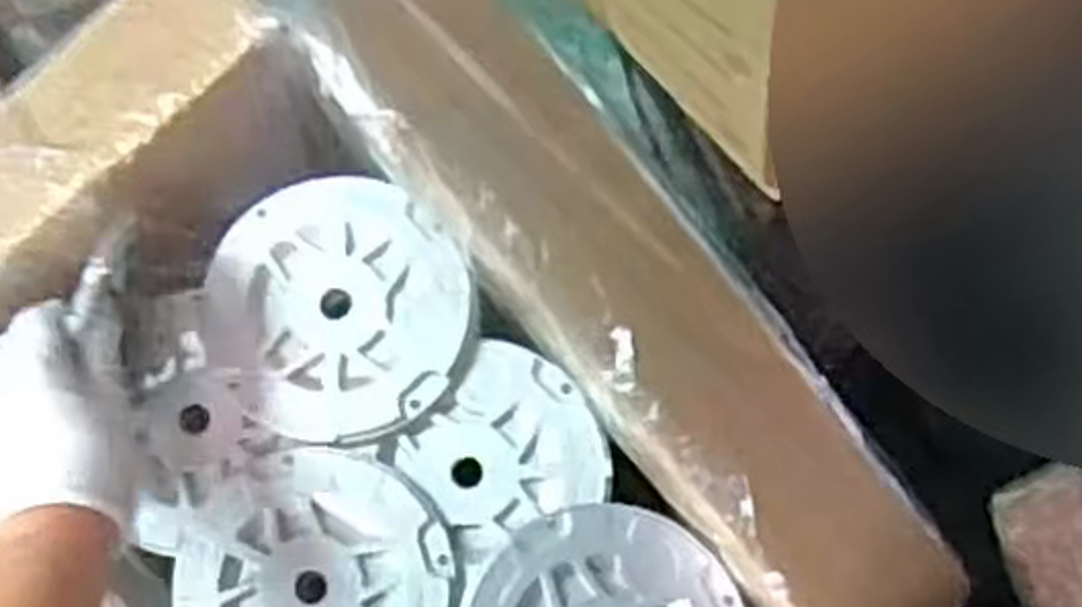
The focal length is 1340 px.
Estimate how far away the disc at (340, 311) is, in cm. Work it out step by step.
Edge pixels: (201, 312), (478, 312)
Physical size ≈ 14.2 cm
Apparent size = 478 - 201 = 277 px
Depth = focal length × physical size / apparent size = 1340 × 14.2 / 277 = 68.7 cm
